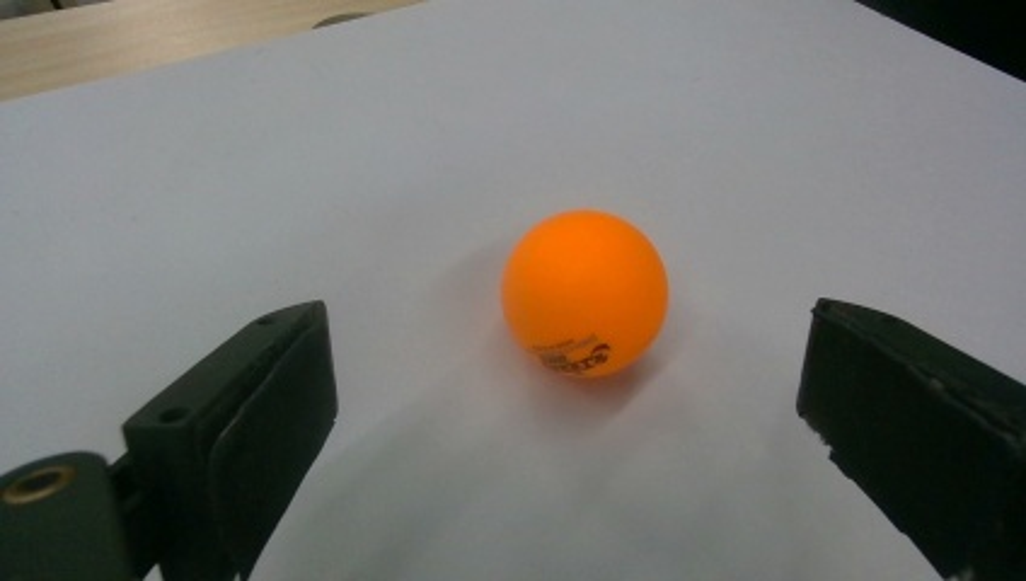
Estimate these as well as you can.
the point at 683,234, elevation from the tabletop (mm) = 0
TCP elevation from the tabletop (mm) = 27
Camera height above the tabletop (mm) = 121
